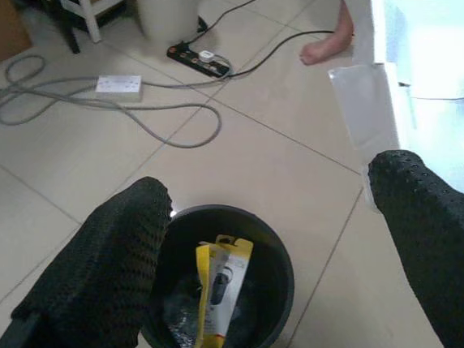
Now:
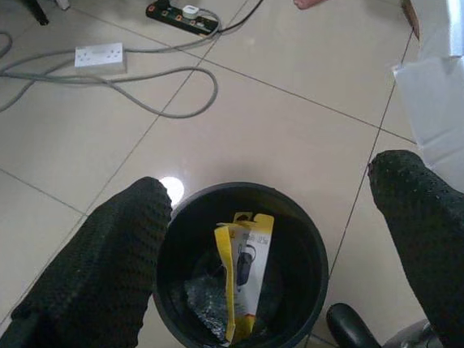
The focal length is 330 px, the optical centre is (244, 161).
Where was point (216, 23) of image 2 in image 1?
[228, 68]
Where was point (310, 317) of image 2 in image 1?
[271, 336]
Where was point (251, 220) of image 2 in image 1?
[232, 244]
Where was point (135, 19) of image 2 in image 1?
[156, 57]
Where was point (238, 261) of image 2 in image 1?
[215, 281]
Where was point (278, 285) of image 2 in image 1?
[251, 313]
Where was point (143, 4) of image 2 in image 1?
[166, 45]
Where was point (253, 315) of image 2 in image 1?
[223, 336]
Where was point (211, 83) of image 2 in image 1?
[216, 119]
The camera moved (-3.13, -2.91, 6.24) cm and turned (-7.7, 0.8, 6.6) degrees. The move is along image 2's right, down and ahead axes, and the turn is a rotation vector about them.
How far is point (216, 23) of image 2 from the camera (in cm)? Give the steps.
In image 1: (228, 68)
Lens distortion: small
Corrected for the turn = (228, 68) rotated by (7.7, -0.8, -6.6) degrees = (209, 21)
Shift in x = 209 - 216 = -7 px, too small to triangulate
Depth ≈ 106.0 cm
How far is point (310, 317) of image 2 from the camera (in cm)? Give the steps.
In image 1: (271, 336)
Lens distortion: small
Corrected for the turn = (271, 336) rotated by (7.7, -0.8, -6.6) degrees = (281, 279)
Shift in y = 279 - 317 = -38 px
Pixels from centre = 279 - 161 = 118 px
Depth = (focal length * move down - pixels from centre * move ahead) / shift = (330 * (-2.91) - 118 * 6.24) / (-38) = (-960.3 - 736.32) / (-38) = -1696.62 / (-38) = 44.6 cm
